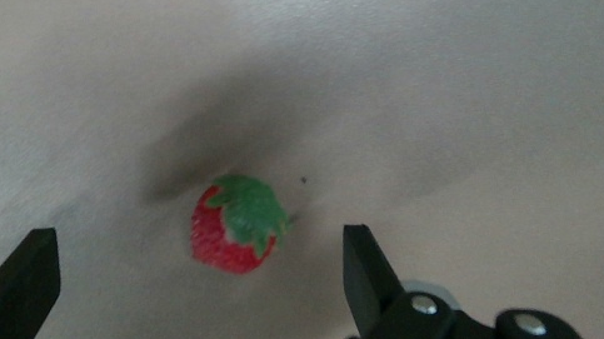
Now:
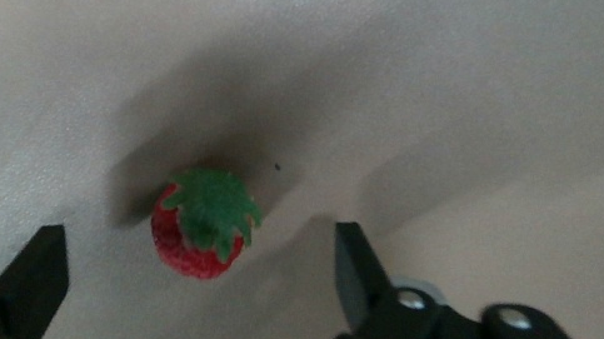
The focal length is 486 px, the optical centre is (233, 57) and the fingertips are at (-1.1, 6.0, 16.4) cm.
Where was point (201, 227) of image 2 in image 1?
[242, 224]
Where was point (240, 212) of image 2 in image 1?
[275, 214]
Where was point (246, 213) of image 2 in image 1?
[279, 216]
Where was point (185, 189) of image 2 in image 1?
[228, 191]
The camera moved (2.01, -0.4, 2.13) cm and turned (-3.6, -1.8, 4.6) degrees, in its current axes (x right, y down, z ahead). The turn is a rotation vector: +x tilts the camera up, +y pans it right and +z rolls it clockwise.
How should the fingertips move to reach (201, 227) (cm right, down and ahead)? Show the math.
Match in image 1: (242, 224)
Lens distortion: small
With the camera's turn undone = (242, 224) rotated by (3.6, 1.8, -4.6) degrees = (269, 189)
Disparity in x = 269 - 201 = 68 px
Pixels from centre = 269 - 233 = 36 px
Depth = (focal length · move right - pixels from centre · move ahead) / disparity = (486 · 2.01 - 36 · 2.13) / 68 = (976.86 - 76.68) / 68 = 900.18 / 68 = 13.2 cm
Right of the camera = (x - centre x) · depth / focal length = (201 - 233) · 13.2 / 486 = -0.9 cm
Down from the camera = (y - centre y) · depth / focal length = (227 - 57) · 13.2 / 486 = 4.6 cm
From the fingertips = (right, down, depth) - fingertips = (-0.9, 4.6, 13.2) - (-1.1, 6.0, 16.4) = (0.2, -1.4, -3.2) cm
Would closing now pinch that exact spot? maybe
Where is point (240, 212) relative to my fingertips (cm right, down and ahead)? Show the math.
Match in image 1: (275, 214)
Lens distortion: small
With the camera's turn undone = (275, 214) rotated by (3.6, 1.8, -4.6) degrees = (301, 177)
Disparity in x = 301 - 240 = 61 px
Pixels from centre = 301 - 233 = 68 px
Depth = (focal length · move right - pixels from centre · move ahead) / disparity = (486 · 2.01 - 68 · 2.13) / 61 = (976.86 - 144.84) / 61 = 832.02 / 61 = 13.6 cm
Right of the camera = (x - centre x) · depth / focal length = (240 - 233) · 13.6 / 486 = 0.2 cm
Down from the camera = (y - centre y) · depth / focal length = (212 - 57) · 13.6 / 486 = 4.3 cm
From the fingertips = (right, down, depth) - fingertips = (0.2, 4.3, 13.6) - (-1.1, 6.0, 16.4) = (1.3, -1.7, -2.8) cm
Would closing now pinch that exact spot? no
